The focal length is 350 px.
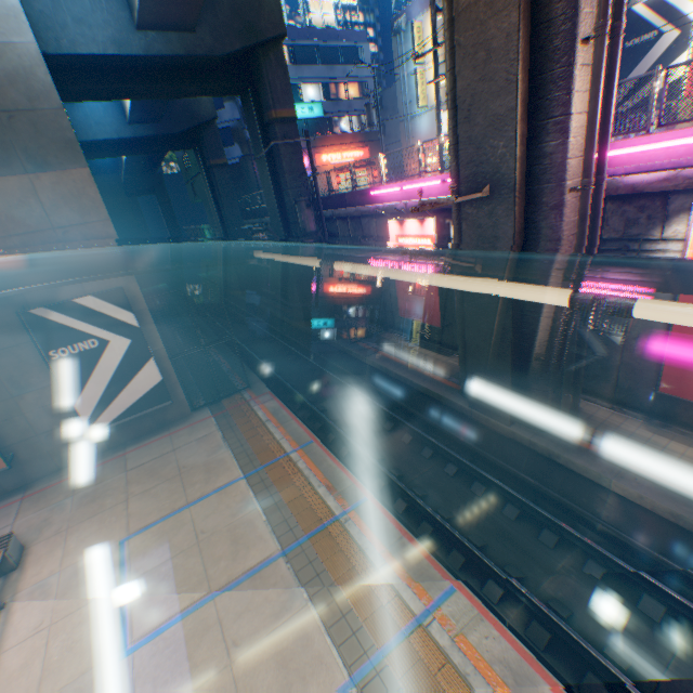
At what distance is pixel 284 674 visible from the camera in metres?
5.75

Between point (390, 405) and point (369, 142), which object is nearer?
point (390, 405)

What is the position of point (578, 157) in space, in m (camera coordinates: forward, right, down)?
(7.33, 4.91, -4.00)

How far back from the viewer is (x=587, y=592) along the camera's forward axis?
282 inches

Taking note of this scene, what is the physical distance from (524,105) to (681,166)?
137 inches

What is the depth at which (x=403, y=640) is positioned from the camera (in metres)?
5.91

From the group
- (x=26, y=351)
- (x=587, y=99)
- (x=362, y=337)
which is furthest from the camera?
(x=362, y=337)

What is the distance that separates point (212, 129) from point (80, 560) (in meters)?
29.3

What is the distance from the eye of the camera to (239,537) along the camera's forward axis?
8.32 m

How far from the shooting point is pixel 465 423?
11719 millimetres

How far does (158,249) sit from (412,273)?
11.7 feet

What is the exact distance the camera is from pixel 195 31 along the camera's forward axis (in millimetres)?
13906

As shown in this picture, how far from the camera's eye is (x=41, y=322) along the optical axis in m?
10.1

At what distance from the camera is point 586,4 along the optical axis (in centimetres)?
625

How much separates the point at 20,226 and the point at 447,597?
47.1 feet

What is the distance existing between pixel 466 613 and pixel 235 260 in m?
7.12

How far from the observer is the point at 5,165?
9.54m

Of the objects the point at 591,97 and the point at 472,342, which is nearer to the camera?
the point at 591,97

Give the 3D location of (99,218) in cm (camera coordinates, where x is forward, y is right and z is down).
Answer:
(1089, -778, -403)

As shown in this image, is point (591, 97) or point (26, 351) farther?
point (26, 351)

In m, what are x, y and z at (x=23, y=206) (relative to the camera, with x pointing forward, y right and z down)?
(9.92, -9.26, -4.02)

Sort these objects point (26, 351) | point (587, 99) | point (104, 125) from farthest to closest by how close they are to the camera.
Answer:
point (104, 125) → point (26, 351) → point (587, 99)

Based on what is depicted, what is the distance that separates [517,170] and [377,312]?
38.9 ft
